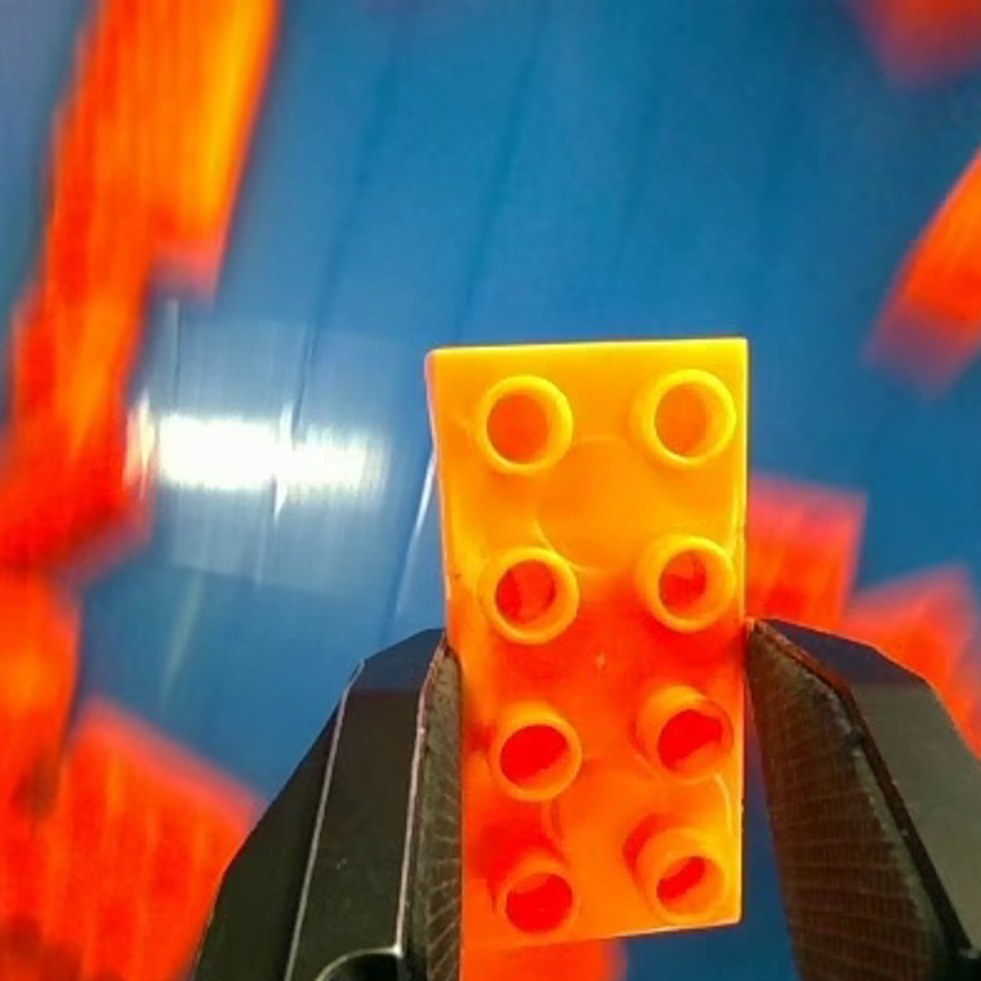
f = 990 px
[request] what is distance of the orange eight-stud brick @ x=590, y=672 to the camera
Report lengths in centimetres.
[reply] Roughly 9.5cm.
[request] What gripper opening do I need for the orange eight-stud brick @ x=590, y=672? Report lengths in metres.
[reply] Somewhere near 0.028m.
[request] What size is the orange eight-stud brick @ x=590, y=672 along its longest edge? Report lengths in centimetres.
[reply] Around 5.8cm, longest side.
